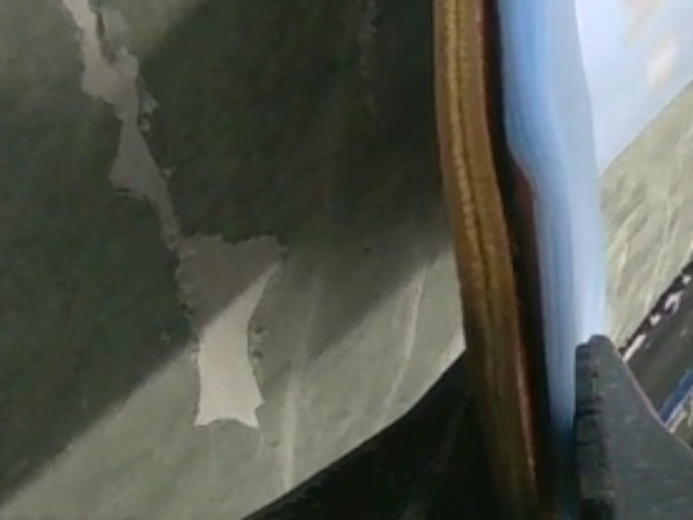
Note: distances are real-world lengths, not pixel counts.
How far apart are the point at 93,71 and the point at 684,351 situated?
264 mm

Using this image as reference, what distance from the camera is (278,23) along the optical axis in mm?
131

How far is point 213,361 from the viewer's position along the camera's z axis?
0.152m

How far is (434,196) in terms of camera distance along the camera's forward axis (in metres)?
0.177

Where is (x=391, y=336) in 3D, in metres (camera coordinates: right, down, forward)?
(0.008, 0.013, 0.187)

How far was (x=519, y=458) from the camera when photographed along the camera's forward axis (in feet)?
0.376

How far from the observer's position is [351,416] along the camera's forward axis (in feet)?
0.618

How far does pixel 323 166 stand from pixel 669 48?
77mm

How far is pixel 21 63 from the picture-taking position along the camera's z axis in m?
0.109

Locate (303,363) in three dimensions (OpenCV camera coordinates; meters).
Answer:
(-0.005, 0.016, 0.170)

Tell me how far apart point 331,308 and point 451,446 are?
6.9 centimetres

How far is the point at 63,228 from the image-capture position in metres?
0.122

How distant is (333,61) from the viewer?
5.60 inches

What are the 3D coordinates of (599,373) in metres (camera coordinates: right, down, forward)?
(0.029, 0.013, 0.120)

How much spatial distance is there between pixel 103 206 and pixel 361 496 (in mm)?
50

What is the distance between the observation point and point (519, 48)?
11.4cm

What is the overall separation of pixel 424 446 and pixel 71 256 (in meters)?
0.046
